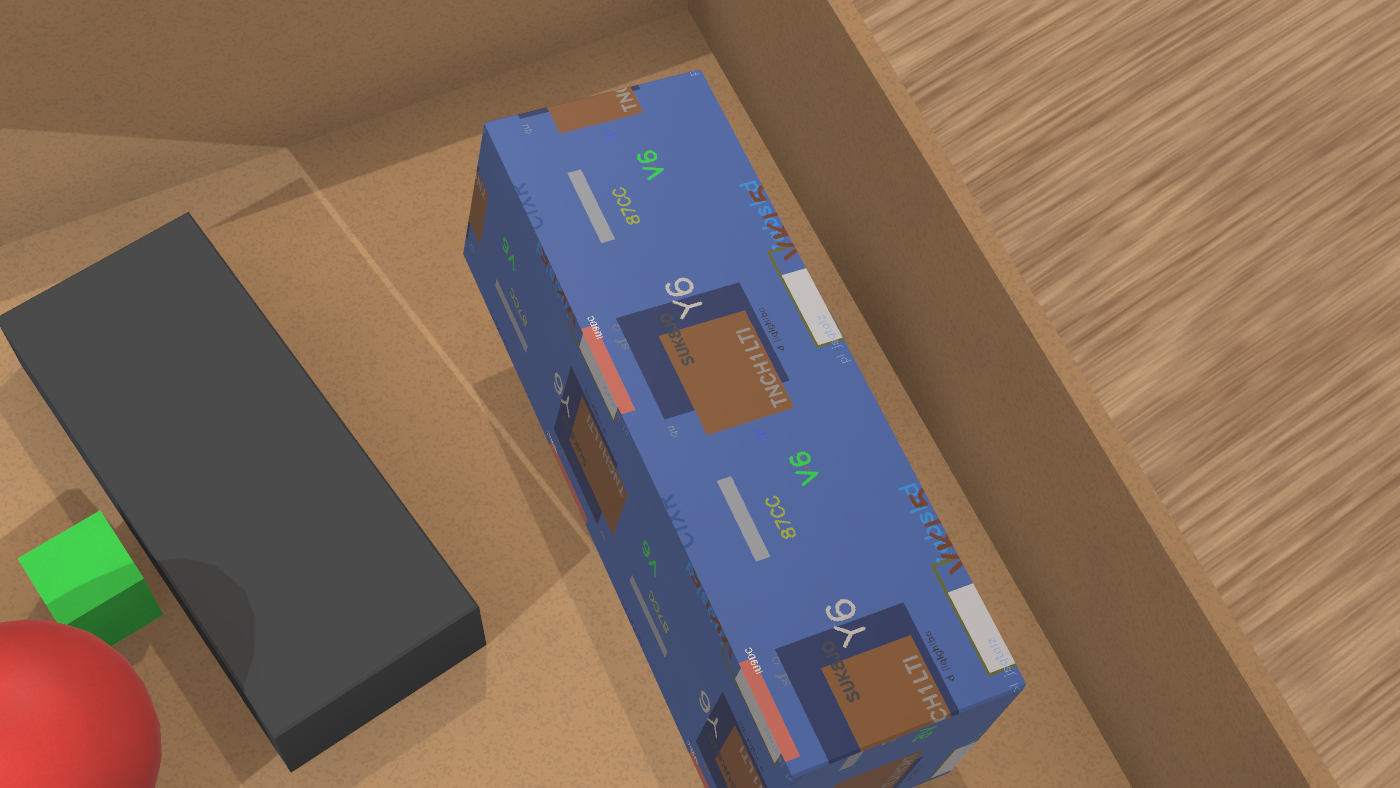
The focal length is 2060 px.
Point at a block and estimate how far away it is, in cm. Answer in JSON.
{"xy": [91, 581], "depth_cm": 63.0}
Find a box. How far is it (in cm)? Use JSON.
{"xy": [244, 489], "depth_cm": 64.2}
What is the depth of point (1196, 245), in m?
0.734
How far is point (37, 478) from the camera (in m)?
0.679
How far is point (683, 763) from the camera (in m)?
0.635
